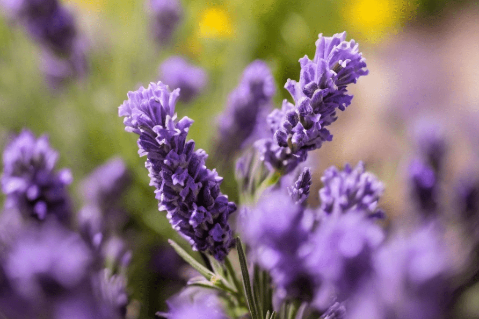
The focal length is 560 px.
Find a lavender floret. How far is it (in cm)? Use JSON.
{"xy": [178, 171], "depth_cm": 11.5}
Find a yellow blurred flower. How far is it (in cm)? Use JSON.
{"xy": [215, 24], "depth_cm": 35.4}
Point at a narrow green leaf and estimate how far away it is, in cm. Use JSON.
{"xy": [192, 261], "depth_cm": 12.9}
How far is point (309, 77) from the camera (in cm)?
11.7
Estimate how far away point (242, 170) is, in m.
0.152
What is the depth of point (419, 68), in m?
0.497
